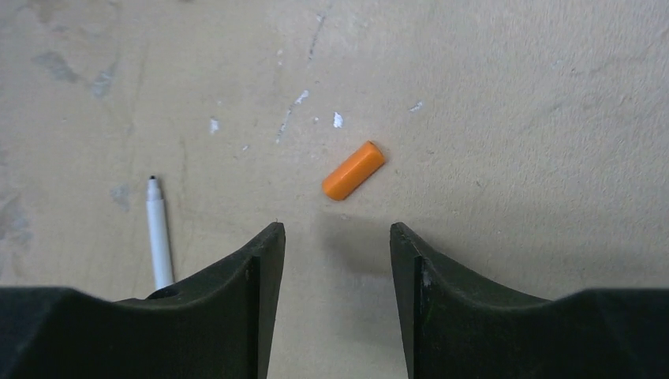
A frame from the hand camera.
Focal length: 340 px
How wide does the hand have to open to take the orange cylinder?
1.3 centimeters
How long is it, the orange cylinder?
3.2 centimeters
